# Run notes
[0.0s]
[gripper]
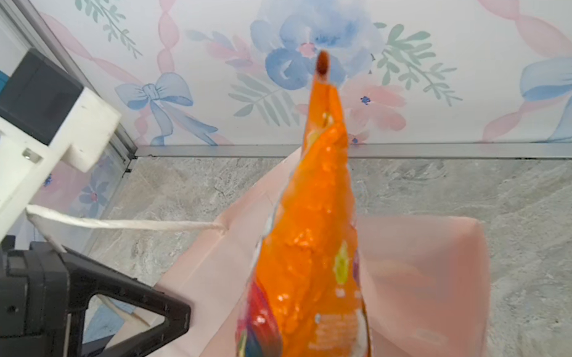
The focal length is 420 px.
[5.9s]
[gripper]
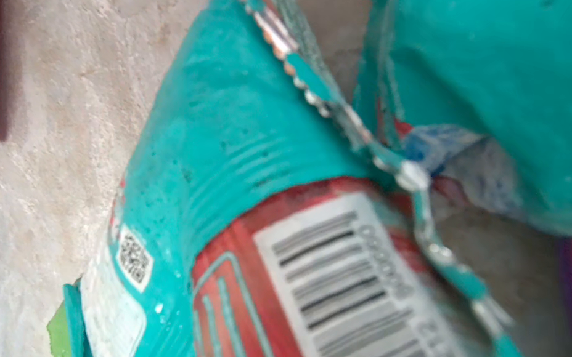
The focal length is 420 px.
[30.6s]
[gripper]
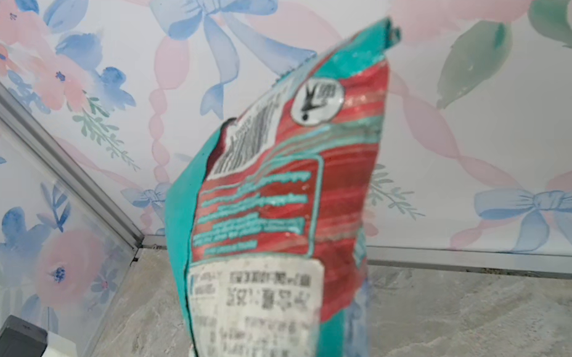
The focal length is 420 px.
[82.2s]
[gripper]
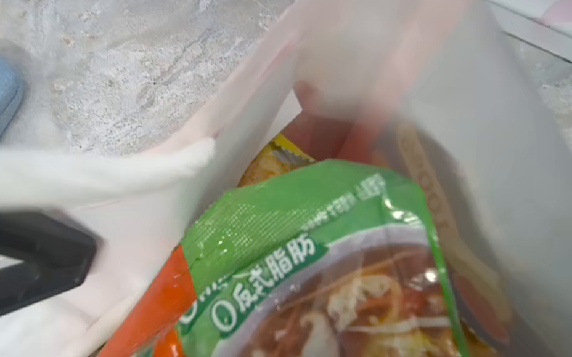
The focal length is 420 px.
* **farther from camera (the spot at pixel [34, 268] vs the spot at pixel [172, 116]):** the spot at pixel [172, 116]
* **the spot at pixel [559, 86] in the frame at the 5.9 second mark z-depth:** 7 centimetres
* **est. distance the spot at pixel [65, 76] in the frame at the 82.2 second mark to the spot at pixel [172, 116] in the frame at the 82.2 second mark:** 11 centimetres
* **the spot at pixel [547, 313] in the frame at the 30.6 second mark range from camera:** 48 centimetres
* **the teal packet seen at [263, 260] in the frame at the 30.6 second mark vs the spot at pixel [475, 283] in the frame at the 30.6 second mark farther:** the spot at pixel [475, 283] in the frame at the 30.6 second mark
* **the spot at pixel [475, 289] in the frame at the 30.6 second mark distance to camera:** 52 centimetres
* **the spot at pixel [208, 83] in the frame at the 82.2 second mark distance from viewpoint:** 39 centimetres
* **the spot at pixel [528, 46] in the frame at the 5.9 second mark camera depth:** 7 centimetres
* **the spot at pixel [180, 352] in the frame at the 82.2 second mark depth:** 10 centimetres
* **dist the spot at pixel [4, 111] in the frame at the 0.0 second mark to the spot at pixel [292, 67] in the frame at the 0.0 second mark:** 43 centimetres
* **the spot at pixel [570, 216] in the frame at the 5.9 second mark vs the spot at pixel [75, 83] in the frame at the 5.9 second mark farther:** the spot at pixel [75, 83] in the frame at the 5.9 second mark
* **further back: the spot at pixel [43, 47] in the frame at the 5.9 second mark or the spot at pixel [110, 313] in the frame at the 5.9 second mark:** the spot at pixel [43, 47] in the frame at the 5.9 second mark
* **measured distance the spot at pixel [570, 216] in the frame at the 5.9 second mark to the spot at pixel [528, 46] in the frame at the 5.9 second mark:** 3 centimetres
